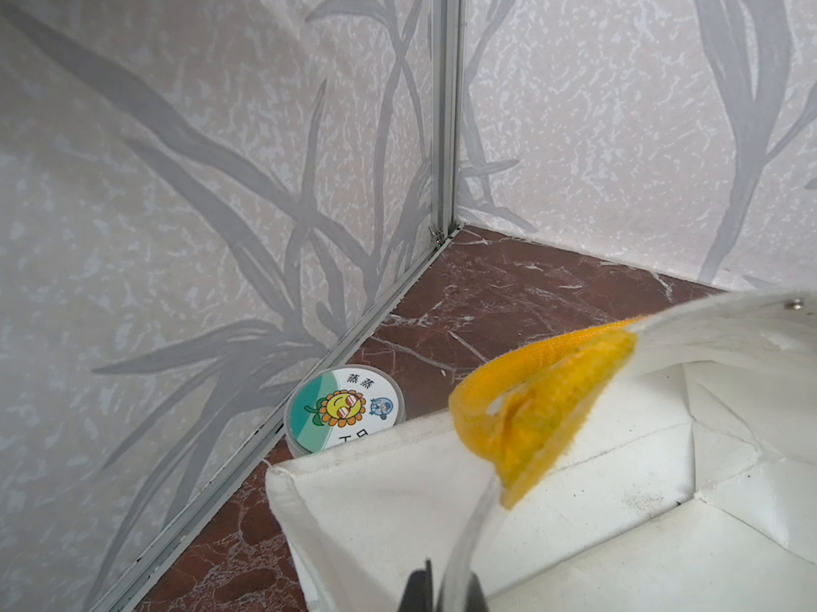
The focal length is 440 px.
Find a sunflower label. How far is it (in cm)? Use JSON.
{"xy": [345, 403], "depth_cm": 31.0}
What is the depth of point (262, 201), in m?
0.39
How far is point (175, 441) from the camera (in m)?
0.37
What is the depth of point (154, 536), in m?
0.37
